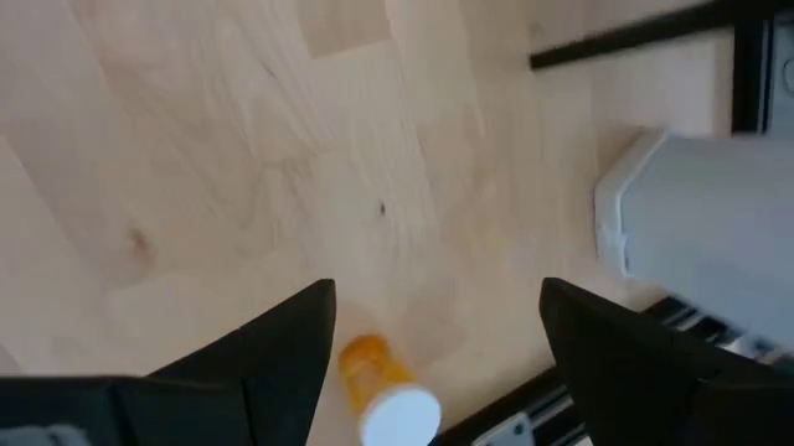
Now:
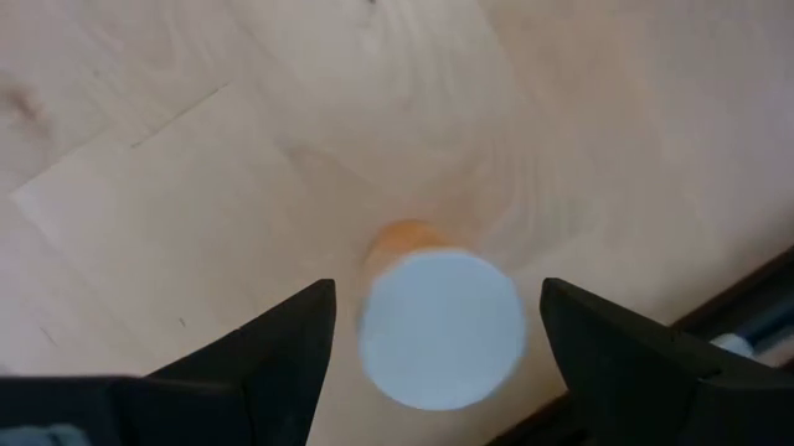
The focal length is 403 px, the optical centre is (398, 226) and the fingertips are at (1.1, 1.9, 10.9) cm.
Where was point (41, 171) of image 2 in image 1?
[133, 284]
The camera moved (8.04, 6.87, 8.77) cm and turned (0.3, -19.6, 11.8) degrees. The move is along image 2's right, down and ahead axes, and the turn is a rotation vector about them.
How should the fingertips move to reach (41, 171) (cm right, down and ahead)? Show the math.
In image 1: (133, 284)
Lens distortion: small
With the camera's turn undone = (133, 284) rotated by (-0.3, 19.6, -11.8) degrees = (313, 311)
Disparity in x = 313 - 41 = 272 px
Pixels from centre = 313 - 398 = -85 px
Depth = (focal length × move right - pixels from centre × move ahead) / disparity = (403 × 8.04 - (-85) × 8.77) / 272 = (3240.12 - (-745.45)) / 272 = 3985.57 / 272 = 14.7 cm
Right of the camera ≈ -13.2 cm
Down from the camera ≈ -2.0 cm
From the fingertips = (right, down, depth) - fingertips = (-13.2, -2.0, 14.7) - (1.1, 1.9, 10.9) = (-14.3, -3.9, 3.8) cm
If I closed now, would that point be between the fingertips? no
